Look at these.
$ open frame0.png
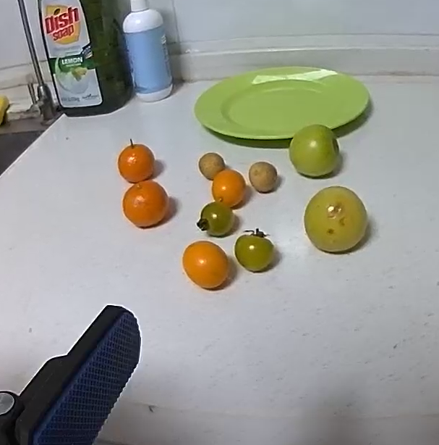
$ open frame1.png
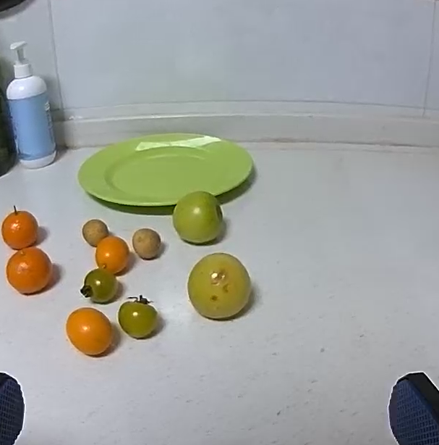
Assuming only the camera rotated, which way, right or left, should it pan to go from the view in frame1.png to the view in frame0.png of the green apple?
left

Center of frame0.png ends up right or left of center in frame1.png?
left

